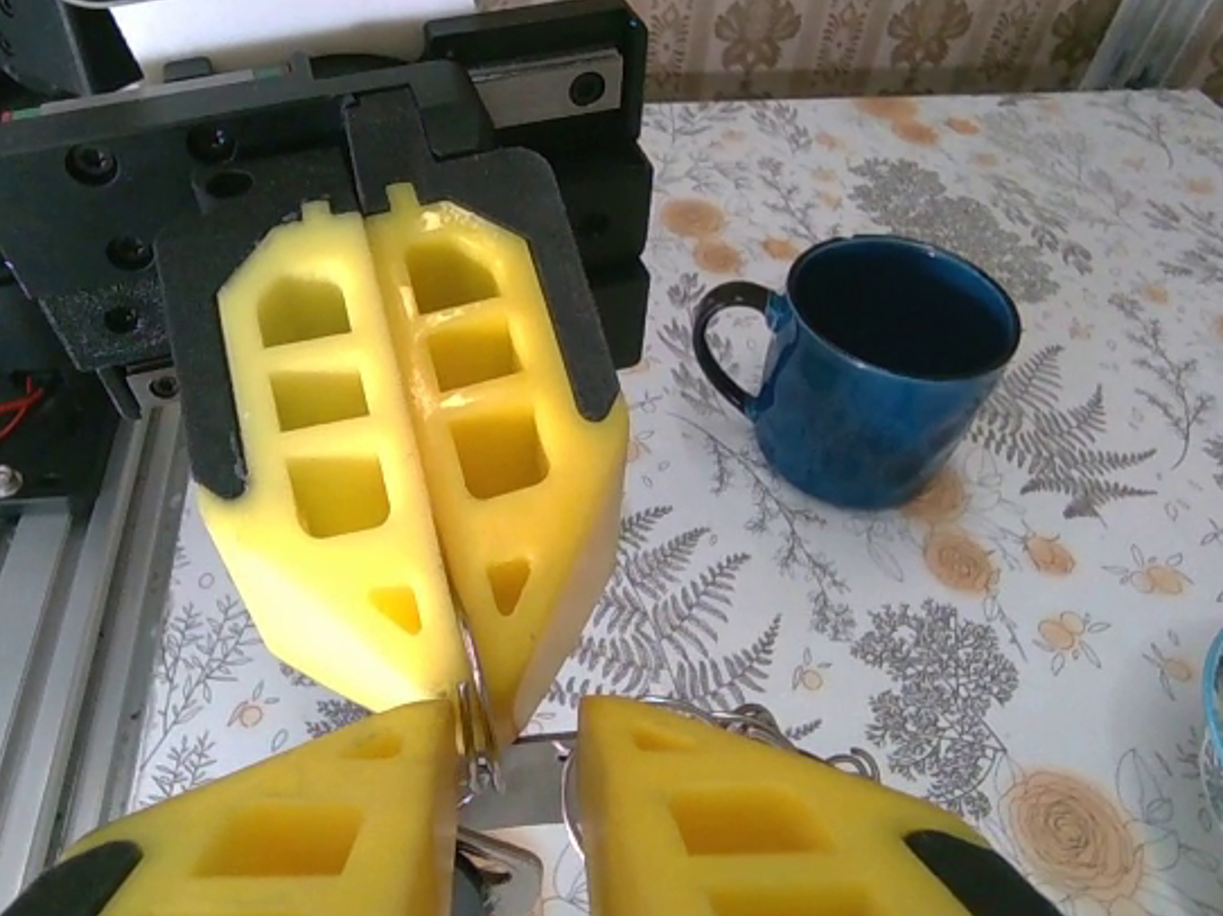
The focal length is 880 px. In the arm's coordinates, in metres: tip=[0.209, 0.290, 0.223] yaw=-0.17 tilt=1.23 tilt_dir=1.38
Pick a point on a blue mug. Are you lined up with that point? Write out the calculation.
Blue mug: at (894, 337)
Going straight down, the gripper lands at: (518, 741)
Gap right in the picture: about 0.179 m
Gap up in the picture: about 0.256 m
Picture right, in the arm's axes = (cos(yaw), sin(yaw)) = (cos(-0.17), sin(-0.17)) = (0.986, -0.169)
Picture up, in the arm's axes = (-sin(yaw), cos(yaw)) = (0.169, 0.986)
Move = gap right * picture right + gap up * picture up = 0.179 * (0.986, -0.169) + 0.256 * (0.169, 0.986) = (0.220, 0.222) m
Goal = tip + move = (0.209, 0.290) + (0.220, 0.222) = (0.429, 0.512) m
Length of the move = sqrt(0.220^2 + 0.222^2) = 0.313 m
Lined up (within 0.02 m)? 0.313 >= 0.02, so no
